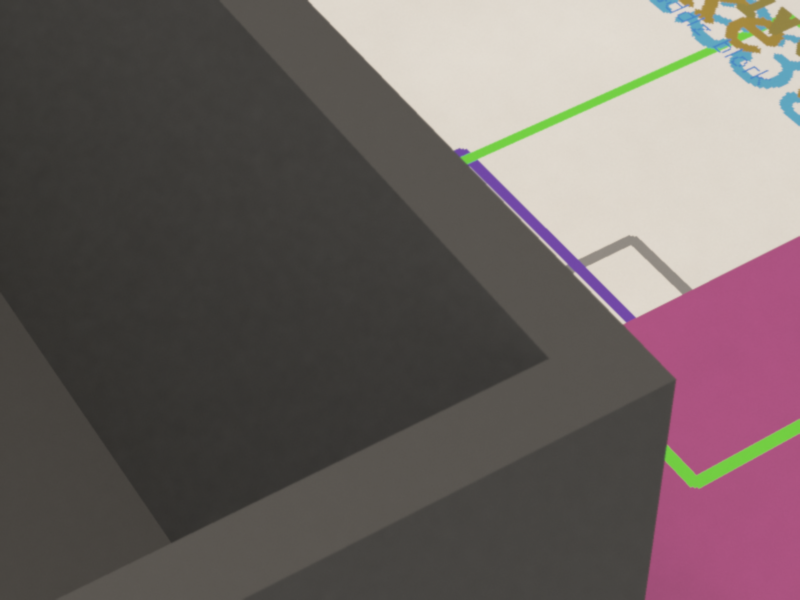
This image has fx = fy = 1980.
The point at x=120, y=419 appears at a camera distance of 51.5 cm.
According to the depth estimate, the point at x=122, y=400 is 50.5 cm from the camera.
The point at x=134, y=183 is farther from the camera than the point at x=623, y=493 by 13.4 cm.
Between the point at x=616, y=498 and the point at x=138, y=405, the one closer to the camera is the point at x=616, y=498.
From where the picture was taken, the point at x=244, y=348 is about 39.6 cm away.
